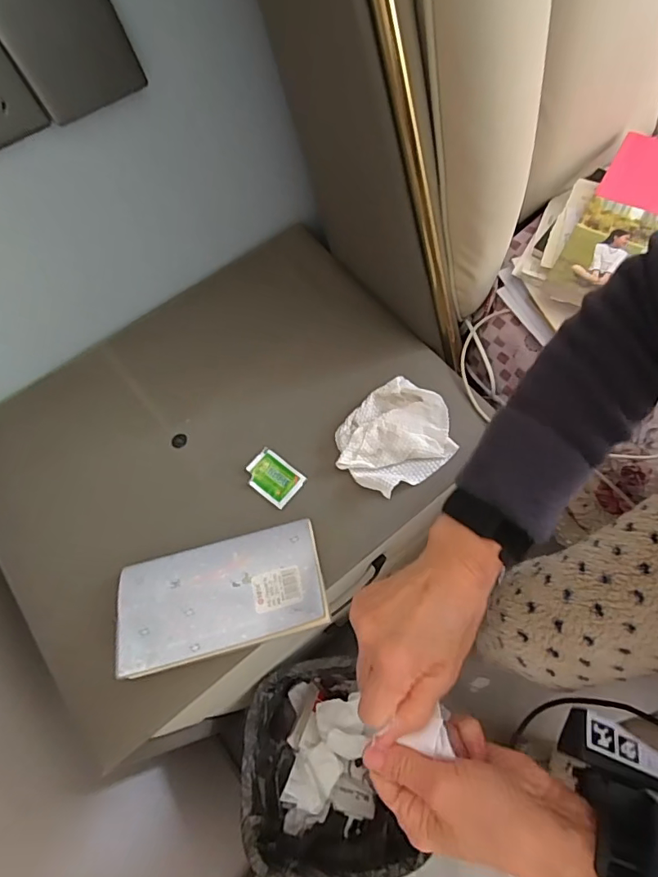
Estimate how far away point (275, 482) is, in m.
0.490
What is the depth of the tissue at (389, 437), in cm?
49.6
